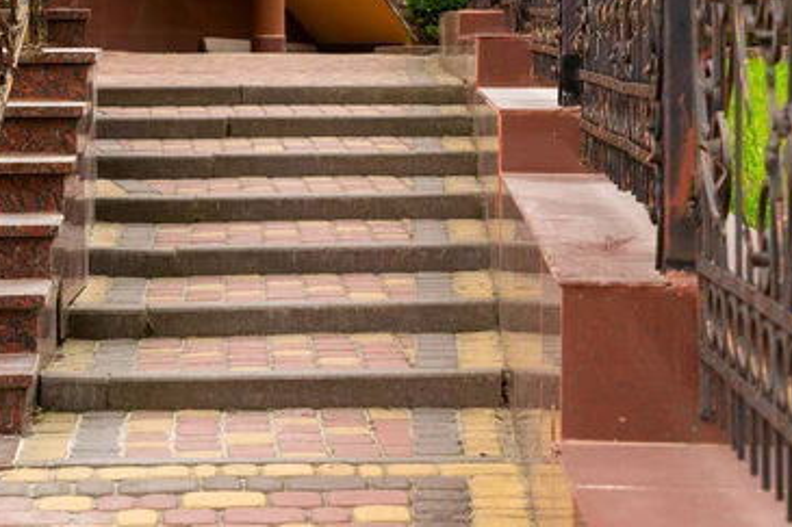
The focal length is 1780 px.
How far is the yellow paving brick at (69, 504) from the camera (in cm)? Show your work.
Endpoints: (38, 502), (92, 505)
Actual size: about 14.9 cm
Apparent size = sqrt((92 - 38)^2 + (505 - 502)^2) = 54 px
Distance = focal length * actual size / apparent size = 1780 * 14.9 / 54 = 491.1 cm
